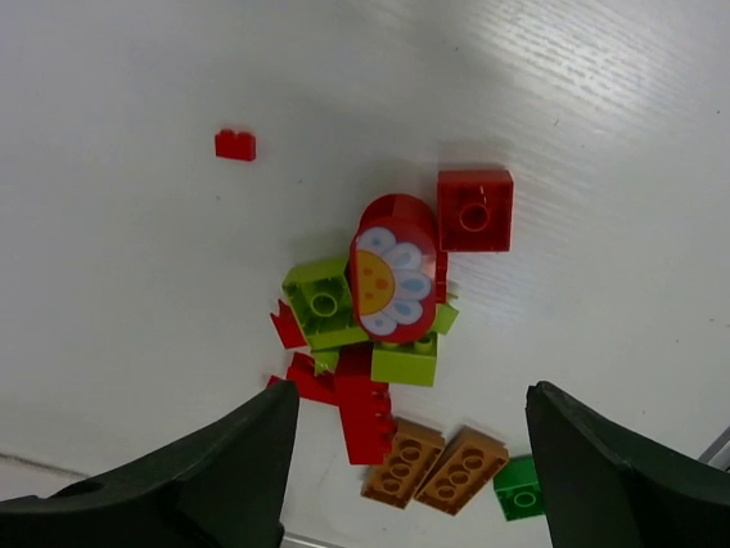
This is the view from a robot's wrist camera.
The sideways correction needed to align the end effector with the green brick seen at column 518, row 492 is 2.5in to the right.
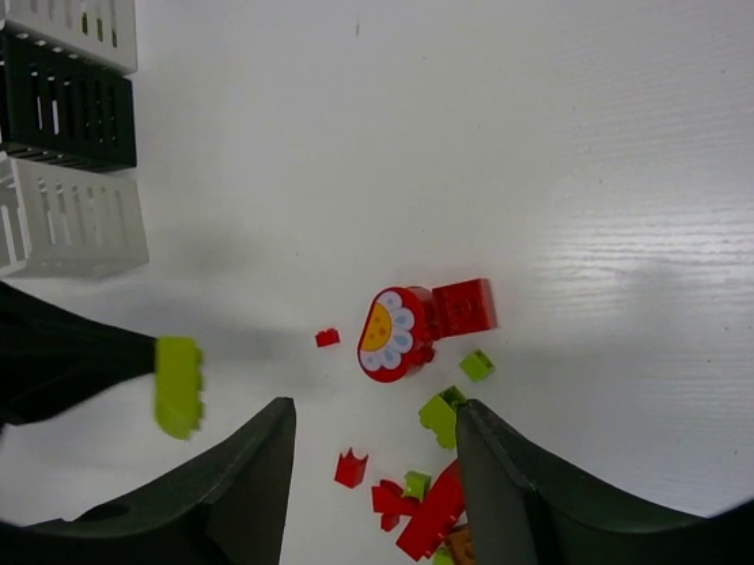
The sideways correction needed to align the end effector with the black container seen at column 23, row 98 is 10.0in to the left.
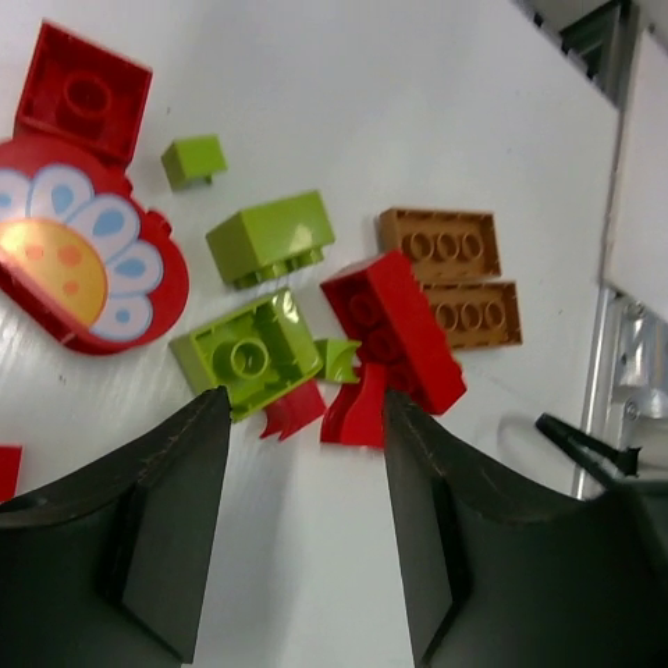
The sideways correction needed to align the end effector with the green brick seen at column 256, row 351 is 0.7in to the left.
